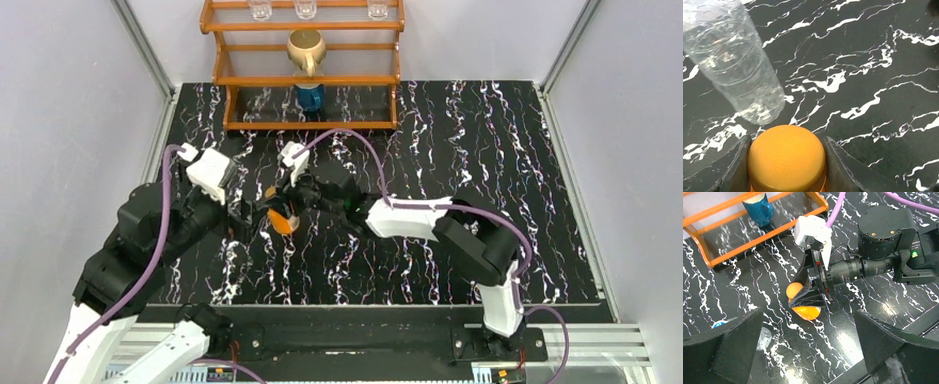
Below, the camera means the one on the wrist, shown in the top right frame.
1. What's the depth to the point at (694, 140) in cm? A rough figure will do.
31
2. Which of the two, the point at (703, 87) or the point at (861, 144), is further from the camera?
point at (703, 87)
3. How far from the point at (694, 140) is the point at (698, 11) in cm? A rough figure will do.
20
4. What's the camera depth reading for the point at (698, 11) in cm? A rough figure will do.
17
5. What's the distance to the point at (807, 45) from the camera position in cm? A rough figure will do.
38
